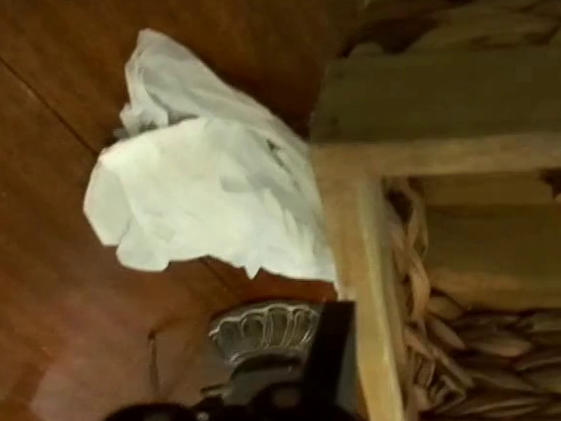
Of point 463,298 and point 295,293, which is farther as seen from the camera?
point 295,293

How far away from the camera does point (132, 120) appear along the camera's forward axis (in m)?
0.335

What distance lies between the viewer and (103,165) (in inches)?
13.97

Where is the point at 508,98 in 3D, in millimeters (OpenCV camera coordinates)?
(57, -28, 177)

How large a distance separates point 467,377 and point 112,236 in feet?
0.627

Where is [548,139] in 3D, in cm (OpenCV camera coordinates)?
(6.3, -1.7, 16.3)

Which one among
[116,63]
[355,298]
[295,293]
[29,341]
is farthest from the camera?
[29,341]

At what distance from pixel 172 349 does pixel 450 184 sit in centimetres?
23.6

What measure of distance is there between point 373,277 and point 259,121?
0.403ft

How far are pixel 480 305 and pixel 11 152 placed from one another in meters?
0.233

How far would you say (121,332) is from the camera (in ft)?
1.530

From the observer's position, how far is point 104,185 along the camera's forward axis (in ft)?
1.191

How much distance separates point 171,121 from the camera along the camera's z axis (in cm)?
32.4

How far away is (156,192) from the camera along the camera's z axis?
34.5cm

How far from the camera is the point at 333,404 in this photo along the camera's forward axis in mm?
113

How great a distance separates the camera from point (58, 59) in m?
0.326

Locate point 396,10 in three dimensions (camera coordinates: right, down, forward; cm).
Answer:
(3.7, -6.3, 23.0)

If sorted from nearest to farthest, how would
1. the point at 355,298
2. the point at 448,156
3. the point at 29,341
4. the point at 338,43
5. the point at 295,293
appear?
1. the point at 448,156
2. the point at 355,298
3. the point at 338,43
4. the point at 295,293
5. the point at 29,341

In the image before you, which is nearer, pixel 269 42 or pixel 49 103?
pixel 269 42

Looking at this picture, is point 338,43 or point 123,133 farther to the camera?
point 123,133

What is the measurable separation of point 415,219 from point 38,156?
7.54 inches

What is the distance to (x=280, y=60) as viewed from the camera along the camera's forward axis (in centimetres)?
30.4

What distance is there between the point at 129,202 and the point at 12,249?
102 mm
